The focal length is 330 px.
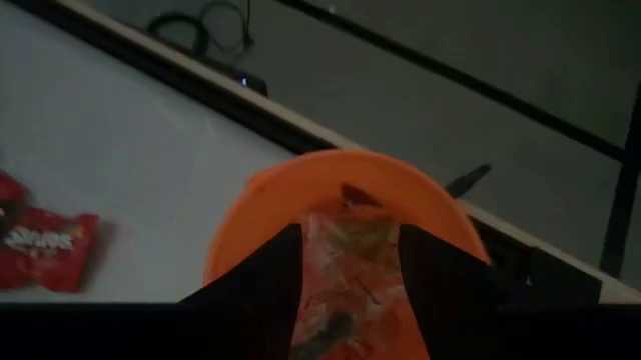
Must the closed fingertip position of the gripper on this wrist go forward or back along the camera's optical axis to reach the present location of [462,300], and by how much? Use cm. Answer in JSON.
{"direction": "back", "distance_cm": 4.1}

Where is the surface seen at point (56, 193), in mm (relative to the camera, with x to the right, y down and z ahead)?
(-237, 10, 287)

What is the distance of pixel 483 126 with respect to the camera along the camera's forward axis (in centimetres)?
135.7

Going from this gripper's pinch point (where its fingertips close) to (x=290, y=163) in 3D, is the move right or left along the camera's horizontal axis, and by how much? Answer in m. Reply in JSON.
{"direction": "left", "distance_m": 0.029}

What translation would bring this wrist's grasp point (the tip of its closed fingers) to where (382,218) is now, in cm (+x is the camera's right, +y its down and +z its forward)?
(2.8, 0.6, 10.6)

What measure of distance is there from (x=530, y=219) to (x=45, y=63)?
1416mm

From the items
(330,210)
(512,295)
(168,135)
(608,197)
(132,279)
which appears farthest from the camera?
(608,197)

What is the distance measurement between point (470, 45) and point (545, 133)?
52.5cm

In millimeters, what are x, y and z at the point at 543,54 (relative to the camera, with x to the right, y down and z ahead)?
(1043, -606, 1532)

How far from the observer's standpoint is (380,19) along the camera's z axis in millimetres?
1540

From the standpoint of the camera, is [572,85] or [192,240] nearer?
[192,240]

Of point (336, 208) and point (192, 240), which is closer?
point (336, 208)

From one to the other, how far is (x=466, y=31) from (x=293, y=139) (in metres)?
1.584

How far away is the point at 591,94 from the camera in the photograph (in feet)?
4.786

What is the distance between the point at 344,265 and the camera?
0.667 feet

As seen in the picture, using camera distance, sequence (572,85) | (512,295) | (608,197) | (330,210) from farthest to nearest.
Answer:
(572,85), (608,197), (330,210), (512,295)

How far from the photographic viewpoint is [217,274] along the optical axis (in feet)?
0.540

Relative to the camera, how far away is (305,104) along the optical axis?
1.337 meters

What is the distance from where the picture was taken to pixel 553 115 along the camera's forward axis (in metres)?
1.400

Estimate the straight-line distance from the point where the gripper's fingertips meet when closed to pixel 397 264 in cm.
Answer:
10.8

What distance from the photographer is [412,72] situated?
4.708ft

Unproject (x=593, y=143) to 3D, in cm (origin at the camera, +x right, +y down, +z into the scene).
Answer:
(113.8, -16.2, 136.1)

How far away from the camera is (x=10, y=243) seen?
0.255 metres

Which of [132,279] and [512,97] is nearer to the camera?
[132,279]

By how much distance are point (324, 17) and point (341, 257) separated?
155.6 centimetres

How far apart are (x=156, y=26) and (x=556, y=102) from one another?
1.797m

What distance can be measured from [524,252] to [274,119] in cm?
25.6
